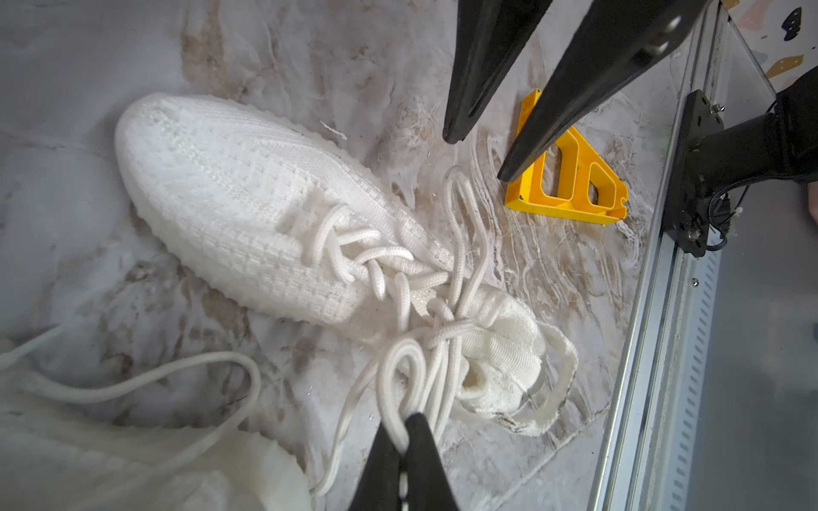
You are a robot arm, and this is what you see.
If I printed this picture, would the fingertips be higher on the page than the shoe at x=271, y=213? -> no
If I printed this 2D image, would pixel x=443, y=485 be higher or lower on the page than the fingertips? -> lower
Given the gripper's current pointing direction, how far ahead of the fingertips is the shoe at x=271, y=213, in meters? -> 0.060
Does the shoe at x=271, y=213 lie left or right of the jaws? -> left
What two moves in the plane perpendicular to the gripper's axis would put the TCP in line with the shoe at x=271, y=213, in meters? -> left by 0.058, up by 0.050
